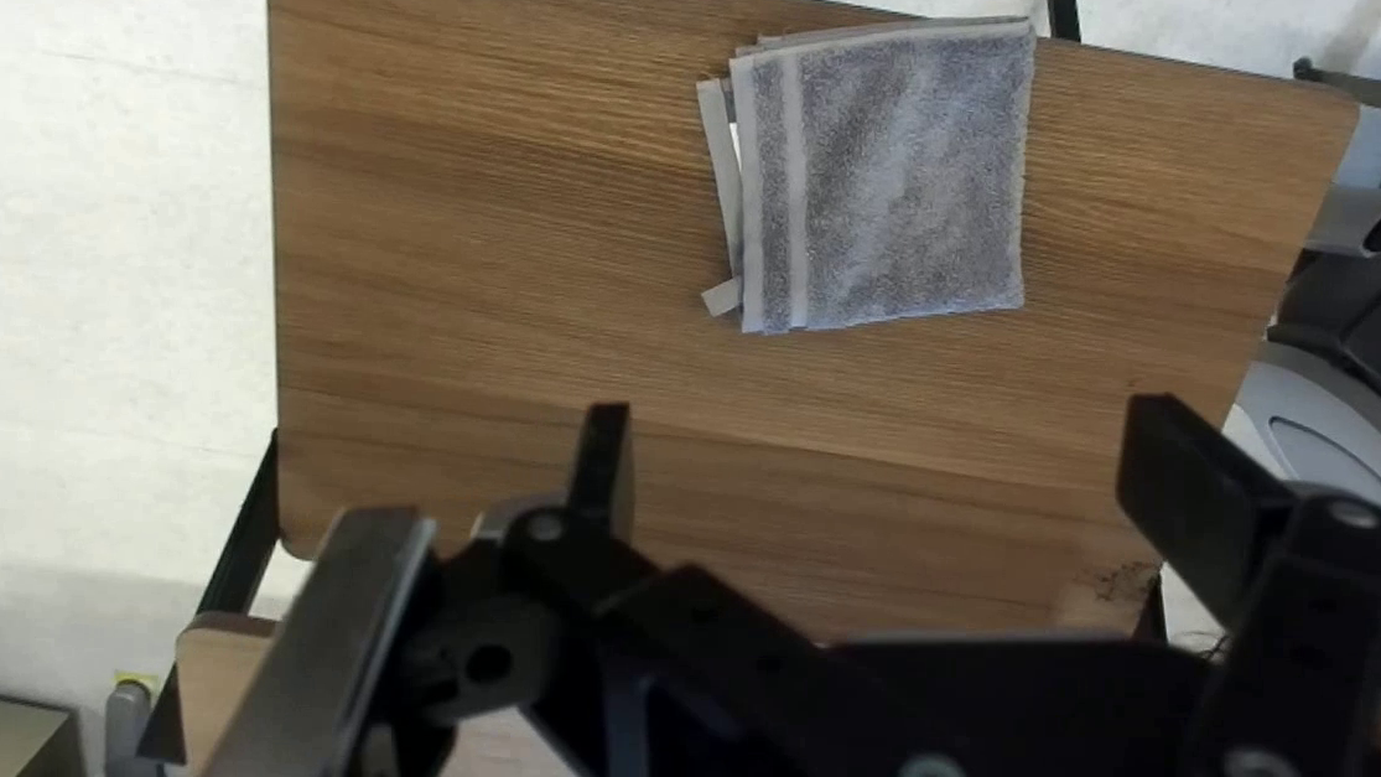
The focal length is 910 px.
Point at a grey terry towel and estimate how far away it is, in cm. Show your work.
Position in the image: (880, 112)
Edge pixels: (881, 28), (894, 317)
Span in the image = sqrt((894 - 881)^2 + (317 - 28)^2) = 289 px
Physical span ≈ 17.2 cm
Depth = focal length * physical span / span in the image = 910 * 17.2 / 289 = 54.2 cm
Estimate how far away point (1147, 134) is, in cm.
52.1
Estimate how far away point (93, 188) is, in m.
1.352
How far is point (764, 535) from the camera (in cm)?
64.5
